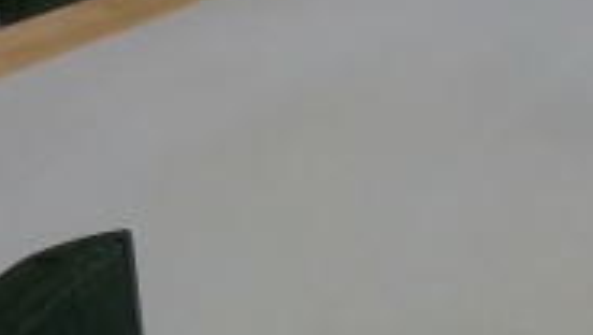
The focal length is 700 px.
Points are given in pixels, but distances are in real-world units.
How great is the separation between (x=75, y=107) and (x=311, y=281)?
0.165m

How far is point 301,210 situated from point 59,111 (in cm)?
13.6

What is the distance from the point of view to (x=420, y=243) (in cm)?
25.5

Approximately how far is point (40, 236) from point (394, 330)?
0.442ft

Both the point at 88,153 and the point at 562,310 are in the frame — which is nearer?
the point at 562,310

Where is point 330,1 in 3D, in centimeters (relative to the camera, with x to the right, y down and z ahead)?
(2.4, -10.4, 45.6)

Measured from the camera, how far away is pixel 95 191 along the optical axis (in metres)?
0.292

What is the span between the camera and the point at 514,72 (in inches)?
14.55

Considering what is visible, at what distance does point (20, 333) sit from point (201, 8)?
1.290ft

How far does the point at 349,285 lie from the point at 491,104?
0.148 meters

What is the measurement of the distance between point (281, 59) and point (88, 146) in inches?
4.55

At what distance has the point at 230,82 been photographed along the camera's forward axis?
0.368 meters

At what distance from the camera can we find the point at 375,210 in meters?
0.273

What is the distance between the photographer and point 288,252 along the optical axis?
0.837ft

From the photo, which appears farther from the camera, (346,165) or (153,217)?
(346,165)

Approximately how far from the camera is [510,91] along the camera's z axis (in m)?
0.351

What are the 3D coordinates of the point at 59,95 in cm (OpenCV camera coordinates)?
(-10.9, -3.3, 36.0)

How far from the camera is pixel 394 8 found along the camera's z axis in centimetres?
44.5

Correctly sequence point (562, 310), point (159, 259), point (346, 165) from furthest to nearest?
point (346, 165)
point (159, 259)
point (562, 310)

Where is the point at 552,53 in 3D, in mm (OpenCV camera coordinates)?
(146, -66, 388)

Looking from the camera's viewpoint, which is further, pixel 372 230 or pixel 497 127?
pixel 497 127

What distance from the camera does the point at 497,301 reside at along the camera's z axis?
228 mm

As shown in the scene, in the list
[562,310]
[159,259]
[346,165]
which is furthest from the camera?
[346,165]
